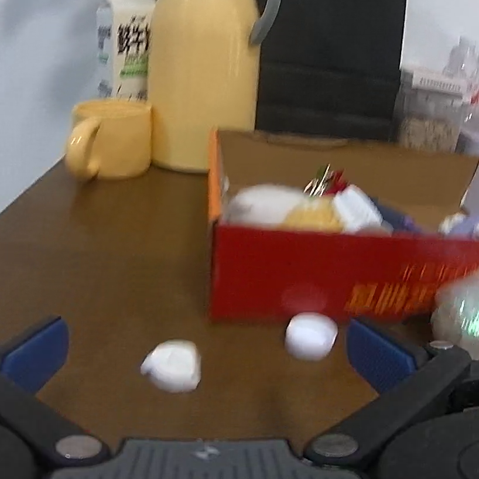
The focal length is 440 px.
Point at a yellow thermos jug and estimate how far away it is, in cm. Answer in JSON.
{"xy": [209, 27], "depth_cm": 46.6}
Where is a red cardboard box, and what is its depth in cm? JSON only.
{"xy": [264, 270], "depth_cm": 25.2}
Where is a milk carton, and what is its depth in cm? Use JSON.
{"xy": [124, 14], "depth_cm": 53.7}
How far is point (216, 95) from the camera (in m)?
0.498
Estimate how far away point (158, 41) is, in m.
0.490
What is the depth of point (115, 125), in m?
0.474
